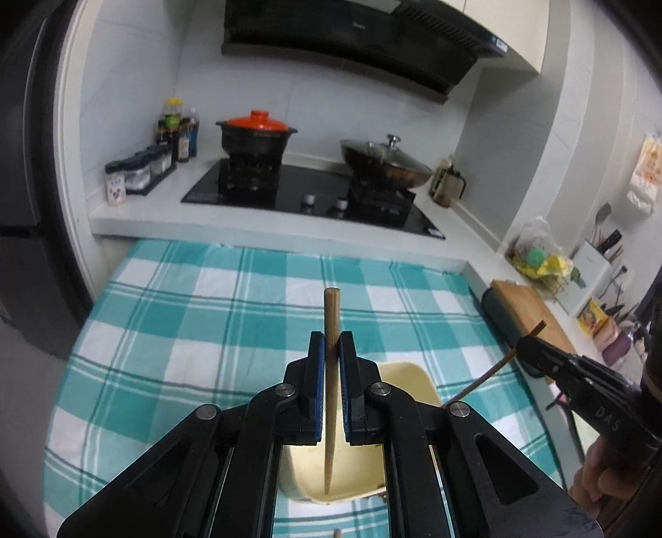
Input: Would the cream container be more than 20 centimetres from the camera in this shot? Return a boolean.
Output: True
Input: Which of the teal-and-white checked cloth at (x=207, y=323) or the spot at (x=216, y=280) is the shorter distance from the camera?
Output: The teal-and-white checked cloth at (x=207, y=323).
